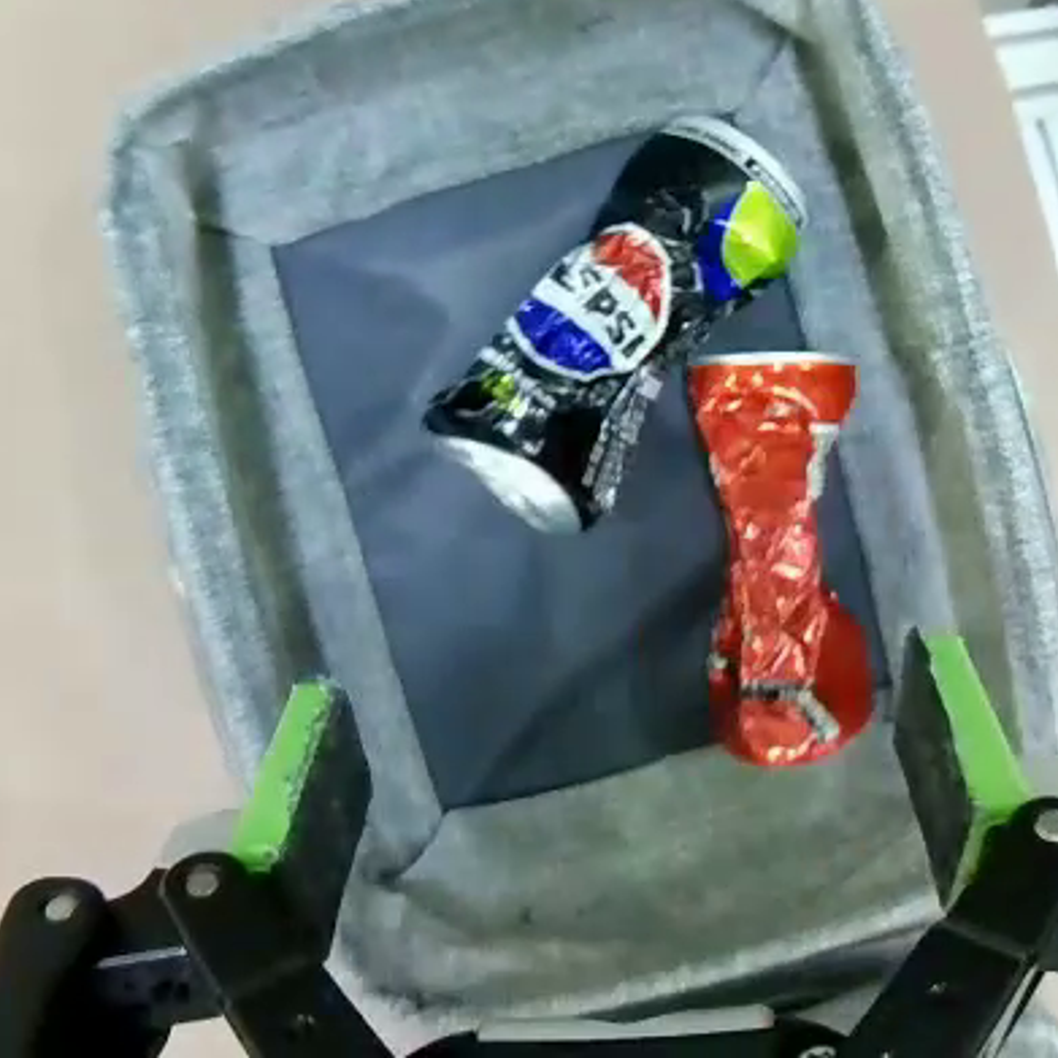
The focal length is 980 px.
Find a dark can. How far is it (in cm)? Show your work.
Position in the image: (699, 225)
Opposite edges: (493, 487), (767, 152)
Size in the image = √((767 − 493)² + (487 − 152)²) = 433 px
Real size ≈ 12.9 cm
Depth = focal length × real size / size in the image = 980 × 12.9 / 433 = 29.2 cm
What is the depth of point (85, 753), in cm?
34.4
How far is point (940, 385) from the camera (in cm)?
24.9
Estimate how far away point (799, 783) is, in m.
0.304
